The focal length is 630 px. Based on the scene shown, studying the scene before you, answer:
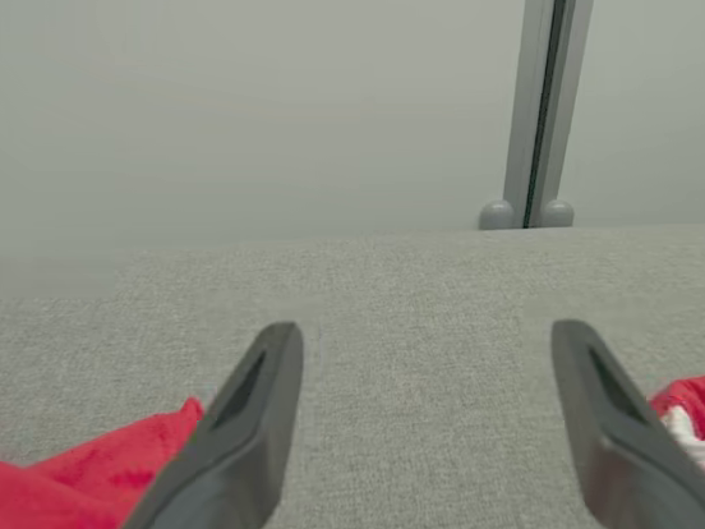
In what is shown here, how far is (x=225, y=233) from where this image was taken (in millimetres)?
705

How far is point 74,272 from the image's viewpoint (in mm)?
356

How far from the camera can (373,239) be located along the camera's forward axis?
0.386 meters

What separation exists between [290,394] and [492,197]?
0.638 meters

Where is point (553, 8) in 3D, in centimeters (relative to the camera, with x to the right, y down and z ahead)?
(20.0, -25.6, 61.1)

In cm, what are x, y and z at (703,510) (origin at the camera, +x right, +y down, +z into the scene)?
(3.8, 2.7, 6.3)

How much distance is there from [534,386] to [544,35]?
0.485 meters

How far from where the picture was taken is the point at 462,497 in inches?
7.68

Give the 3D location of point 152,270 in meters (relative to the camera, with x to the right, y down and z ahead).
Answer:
(-0.106, 0.004, 0.353)

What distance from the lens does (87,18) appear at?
0.597 meters

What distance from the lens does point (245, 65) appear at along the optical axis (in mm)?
622

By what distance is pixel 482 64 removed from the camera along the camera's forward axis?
2.058 feet

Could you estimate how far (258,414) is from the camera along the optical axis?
3.30 inches

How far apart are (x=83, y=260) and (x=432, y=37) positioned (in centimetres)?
39.7

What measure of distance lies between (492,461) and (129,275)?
225 mm

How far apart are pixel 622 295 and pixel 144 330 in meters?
0.229

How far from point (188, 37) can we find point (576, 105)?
1.283ft

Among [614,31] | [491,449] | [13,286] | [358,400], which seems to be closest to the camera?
[491,449]

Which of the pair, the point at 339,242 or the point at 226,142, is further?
the point at 226,142

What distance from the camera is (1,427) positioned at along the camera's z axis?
0.241 m

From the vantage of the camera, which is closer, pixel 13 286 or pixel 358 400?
pixel 358 400

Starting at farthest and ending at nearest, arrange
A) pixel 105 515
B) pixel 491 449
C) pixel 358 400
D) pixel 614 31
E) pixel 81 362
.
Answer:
pixel 614 31
pixel 81 362
pixel 358 400
pixel 491 449
pixel 105 515

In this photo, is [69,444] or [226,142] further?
[226,142]
